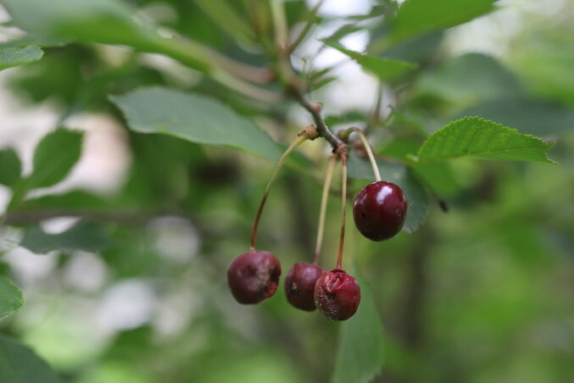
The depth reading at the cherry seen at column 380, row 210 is 233mm.
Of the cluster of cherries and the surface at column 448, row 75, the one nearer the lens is the cluster of cherries.
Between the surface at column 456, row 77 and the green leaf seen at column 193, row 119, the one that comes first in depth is the green leaf seen at column 193, row 119.
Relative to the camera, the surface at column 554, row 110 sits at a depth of 334mm.
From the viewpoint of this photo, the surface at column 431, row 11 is 303mm away.
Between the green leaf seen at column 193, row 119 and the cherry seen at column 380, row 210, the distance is 75mm.
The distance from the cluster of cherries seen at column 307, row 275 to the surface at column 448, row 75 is 140mm.
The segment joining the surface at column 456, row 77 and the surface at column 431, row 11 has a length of 68mm.
